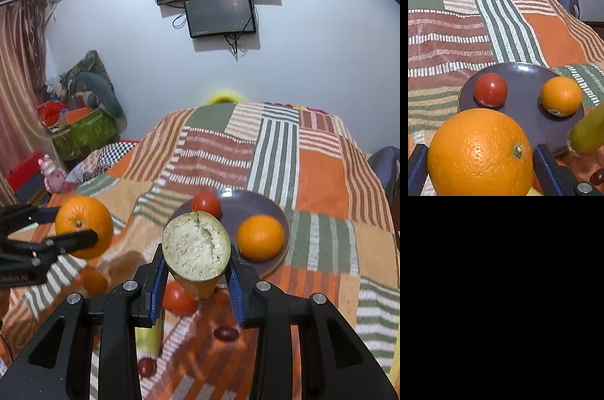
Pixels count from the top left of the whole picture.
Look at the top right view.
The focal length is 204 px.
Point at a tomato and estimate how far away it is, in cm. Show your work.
Position in the image: (491, 89)
Endpoints: (473, 87), (507, 93)
Size in pixels = √((507 - 473)² + (93 - 87)²) = 35 px
Physical size ≈ 4.9 cm
Depth = focal length × physical size / size in pixels = 204 × 4.9 / 35 = 28.6 cm
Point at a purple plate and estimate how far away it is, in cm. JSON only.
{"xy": [525, 75], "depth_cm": 34.6}
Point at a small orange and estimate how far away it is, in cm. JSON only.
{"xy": [562, 96], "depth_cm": 26.9}
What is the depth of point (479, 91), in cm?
28.7
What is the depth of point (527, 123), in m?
0.287
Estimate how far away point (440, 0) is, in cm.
43.1
